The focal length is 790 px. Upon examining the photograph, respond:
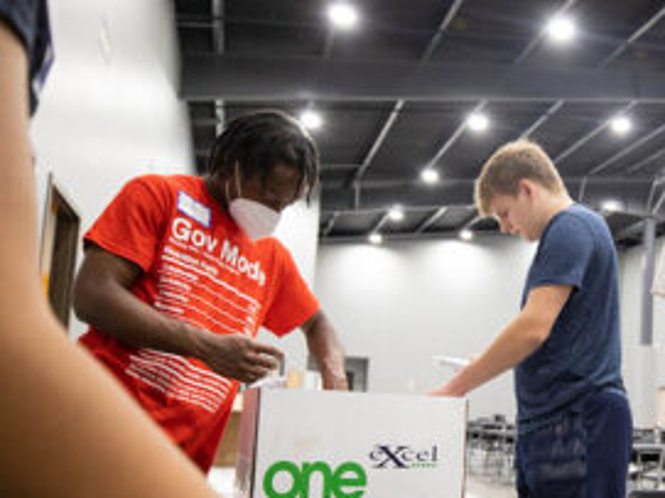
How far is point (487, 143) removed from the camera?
1117 cm

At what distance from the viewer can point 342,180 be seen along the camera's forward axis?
1360 centimetres

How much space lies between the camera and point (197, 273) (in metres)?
1.71

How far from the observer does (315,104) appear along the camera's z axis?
10.2 m

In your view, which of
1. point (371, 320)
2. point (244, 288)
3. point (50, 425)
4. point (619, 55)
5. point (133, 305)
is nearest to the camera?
point (50, 425)

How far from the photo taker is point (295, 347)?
12.9 metres

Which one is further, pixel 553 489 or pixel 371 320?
pixel 371 320

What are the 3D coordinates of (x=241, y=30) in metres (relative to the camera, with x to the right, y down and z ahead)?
(-0.83, -2.22, 9.00)

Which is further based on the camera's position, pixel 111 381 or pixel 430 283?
pixel 430 283

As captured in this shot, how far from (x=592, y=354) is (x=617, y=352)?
96mm

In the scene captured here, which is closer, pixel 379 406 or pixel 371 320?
pixel 379 406

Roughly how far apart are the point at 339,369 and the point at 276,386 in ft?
1.22

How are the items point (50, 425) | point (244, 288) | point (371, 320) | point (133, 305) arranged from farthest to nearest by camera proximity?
point (371, 320)
point (244, 288)
point (133, 305)
point (50, 425)

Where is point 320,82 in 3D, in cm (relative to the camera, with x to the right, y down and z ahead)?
(-5, -170, 872)

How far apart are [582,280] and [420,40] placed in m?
7.14

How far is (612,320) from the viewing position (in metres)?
2.06

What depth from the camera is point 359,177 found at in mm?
13324

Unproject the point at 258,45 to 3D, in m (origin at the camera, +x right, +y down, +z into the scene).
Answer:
(-0.68, -2.14, 9.22)

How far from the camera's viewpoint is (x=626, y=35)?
322 inches

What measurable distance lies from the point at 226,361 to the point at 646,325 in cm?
1310

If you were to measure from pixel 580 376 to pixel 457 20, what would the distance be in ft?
22.5

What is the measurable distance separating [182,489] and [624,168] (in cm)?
1302

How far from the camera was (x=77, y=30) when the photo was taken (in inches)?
179
